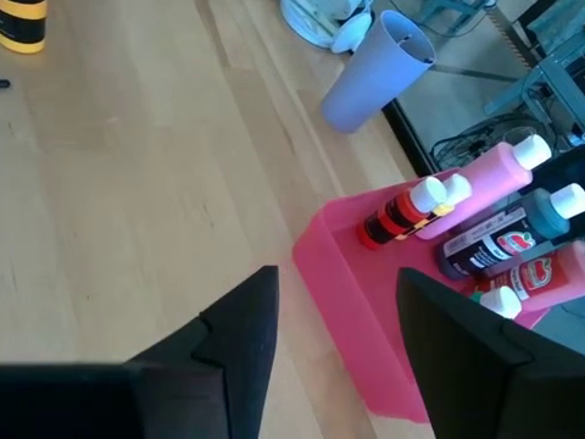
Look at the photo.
Input: The lilac cup at (374,71) is how far from the camera? No need to be exact. Use a full sentence.
Output: The lilac cup at (374,71) sits 17 in from the camera.
Input: Is the surface at (527,170) at less than 24 in from the camera?
Output: yes
Input: What distance separates the lilac cup at (374,71) from the surface at (527,170)? No need to be exact. Use a full sentence.
Output: From the lilac cup at (374,71) to the surface at (527,170) it is 7 in.
Input: Which is nearer to us in this shot, the surface at (301,366) or the surface at (150,49)? Use a full sentence.
Output: Of the surface at (301,366) and the surface at (150,49), the camera is closer to the surface at (301,366).
